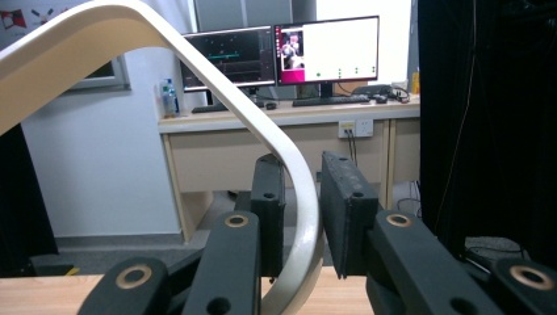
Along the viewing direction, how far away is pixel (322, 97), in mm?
1778 mm
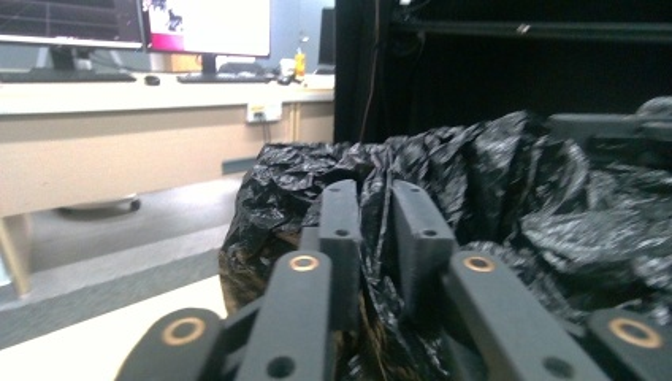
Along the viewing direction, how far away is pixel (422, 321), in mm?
80 mm
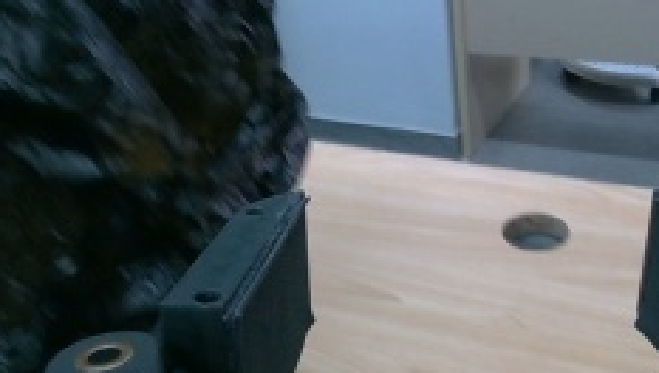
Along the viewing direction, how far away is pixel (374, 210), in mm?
504 mm
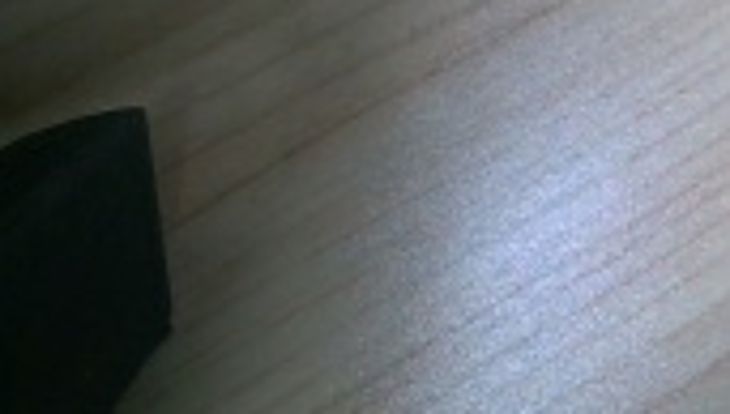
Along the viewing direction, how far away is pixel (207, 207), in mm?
108 mm
